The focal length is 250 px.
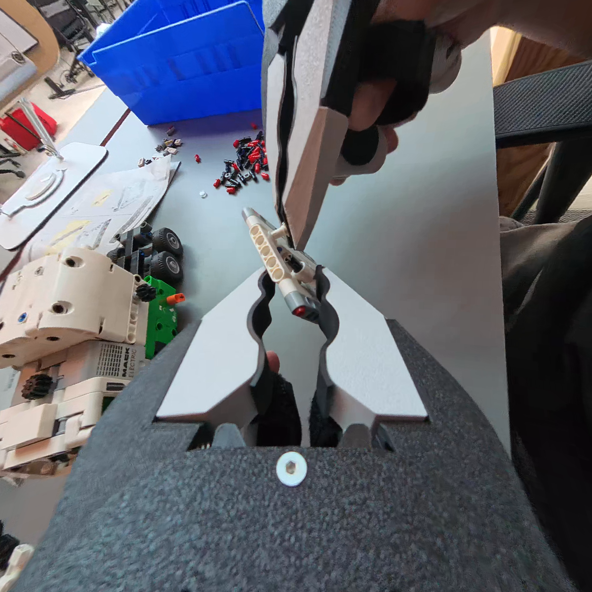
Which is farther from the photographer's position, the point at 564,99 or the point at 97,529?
the point at 564,99

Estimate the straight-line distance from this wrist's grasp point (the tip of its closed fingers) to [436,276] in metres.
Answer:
0.105

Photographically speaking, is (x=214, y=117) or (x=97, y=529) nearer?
(x=97, y=529)

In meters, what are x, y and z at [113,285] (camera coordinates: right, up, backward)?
(-0.122, 0.007, -0.166)

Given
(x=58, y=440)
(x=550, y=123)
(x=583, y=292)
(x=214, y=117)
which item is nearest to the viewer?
(x=58, y=440)

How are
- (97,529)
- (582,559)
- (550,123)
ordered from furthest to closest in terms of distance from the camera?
(550,123), (582,559), (97,529)

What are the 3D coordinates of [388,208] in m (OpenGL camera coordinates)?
(0.080, 0.076, -0.216)

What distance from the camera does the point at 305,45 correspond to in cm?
10.6

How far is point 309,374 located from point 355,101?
15.7 cm

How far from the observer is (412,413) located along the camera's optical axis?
0.064 metres

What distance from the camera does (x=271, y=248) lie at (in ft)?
0.404

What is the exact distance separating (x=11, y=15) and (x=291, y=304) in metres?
0.544

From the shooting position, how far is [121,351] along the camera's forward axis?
15.8 cm

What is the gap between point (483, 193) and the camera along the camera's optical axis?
0.644ft

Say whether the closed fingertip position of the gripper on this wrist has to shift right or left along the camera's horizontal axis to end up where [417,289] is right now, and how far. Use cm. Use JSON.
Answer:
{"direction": "right", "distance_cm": 8.8}

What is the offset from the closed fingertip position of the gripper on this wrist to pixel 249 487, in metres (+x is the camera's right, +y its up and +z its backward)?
(-0.009, -0.051, 0.106)

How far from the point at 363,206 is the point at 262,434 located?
201mm

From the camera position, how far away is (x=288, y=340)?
0.628ft

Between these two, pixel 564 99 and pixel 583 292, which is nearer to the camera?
pixel 583 292

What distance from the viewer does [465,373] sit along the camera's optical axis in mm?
150

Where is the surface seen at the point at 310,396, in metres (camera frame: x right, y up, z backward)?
(0.010, -0.069, -0.169)

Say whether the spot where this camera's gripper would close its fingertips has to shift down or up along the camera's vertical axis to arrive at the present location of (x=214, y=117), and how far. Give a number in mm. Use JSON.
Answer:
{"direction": "up", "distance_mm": 258}

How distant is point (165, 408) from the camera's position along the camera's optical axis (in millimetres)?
64

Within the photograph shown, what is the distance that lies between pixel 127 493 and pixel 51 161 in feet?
2.216

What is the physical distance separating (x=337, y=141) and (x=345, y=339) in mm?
87

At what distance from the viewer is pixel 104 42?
36.8cm

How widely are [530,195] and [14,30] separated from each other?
960 millimetres
